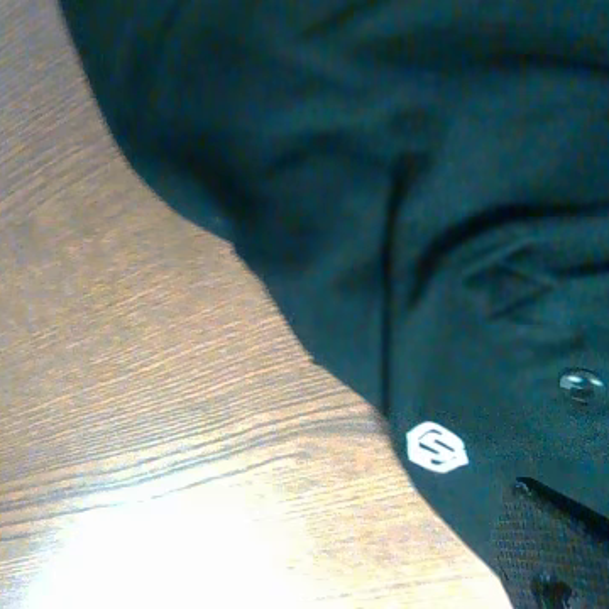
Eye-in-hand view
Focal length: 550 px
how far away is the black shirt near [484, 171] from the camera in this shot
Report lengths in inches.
Approximately 7.9 inches.
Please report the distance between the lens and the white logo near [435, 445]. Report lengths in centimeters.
Approximately 22.3 centimeters.
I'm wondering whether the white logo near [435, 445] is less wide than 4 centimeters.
Yep.
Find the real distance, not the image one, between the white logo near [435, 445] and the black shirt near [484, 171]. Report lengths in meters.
Approximately 0.109 meters.
